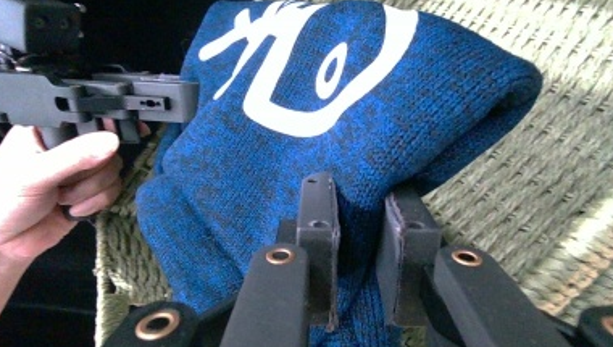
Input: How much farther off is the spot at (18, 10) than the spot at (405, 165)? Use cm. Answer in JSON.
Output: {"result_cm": 11.6}
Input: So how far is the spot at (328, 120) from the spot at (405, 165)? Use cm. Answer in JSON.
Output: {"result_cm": 3.5}
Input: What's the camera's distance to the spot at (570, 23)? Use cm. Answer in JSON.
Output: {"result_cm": 21.6}
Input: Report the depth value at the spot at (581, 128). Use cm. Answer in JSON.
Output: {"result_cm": 18.8}
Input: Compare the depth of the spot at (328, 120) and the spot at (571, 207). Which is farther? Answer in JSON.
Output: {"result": "spot at (571, 207)"}
